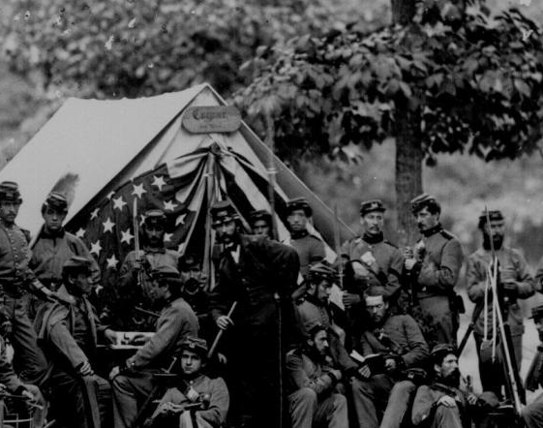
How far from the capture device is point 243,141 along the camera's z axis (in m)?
8.69

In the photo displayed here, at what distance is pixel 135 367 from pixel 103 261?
56.2 inches

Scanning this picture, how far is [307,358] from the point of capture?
7.27 metres

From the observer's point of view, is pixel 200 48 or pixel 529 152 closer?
pixel 529 152

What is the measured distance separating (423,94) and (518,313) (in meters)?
1.98

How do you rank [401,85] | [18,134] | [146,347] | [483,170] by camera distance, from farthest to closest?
[483,170], [18,134], [401,85], [146,347]

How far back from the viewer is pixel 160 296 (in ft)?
24.4

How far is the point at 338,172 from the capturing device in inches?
492

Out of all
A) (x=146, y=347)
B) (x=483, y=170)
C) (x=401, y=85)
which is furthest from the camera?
(x=483, y=170)

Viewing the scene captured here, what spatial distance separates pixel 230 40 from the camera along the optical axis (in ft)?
38.4

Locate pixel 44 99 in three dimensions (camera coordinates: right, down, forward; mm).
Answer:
(-2573, -1296, 12174)

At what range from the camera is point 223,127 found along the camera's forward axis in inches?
333

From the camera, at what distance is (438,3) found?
345 inches

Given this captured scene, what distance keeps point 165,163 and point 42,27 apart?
14.3 ft

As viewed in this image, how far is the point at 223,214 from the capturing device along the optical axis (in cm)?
736

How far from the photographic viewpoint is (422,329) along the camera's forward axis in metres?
7.50

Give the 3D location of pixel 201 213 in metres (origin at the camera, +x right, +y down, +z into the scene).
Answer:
(-0.52, 0.00, 8.19)

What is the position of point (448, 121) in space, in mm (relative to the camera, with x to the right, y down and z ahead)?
(1509, -791, 9365)

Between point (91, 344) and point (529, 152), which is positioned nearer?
point (91, 344)

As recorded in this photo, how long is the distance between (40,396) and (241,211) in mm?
2405

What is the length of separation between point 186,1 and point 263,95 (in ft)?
10.8

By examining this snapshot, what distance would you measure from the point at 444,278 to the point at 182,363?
6.33ft
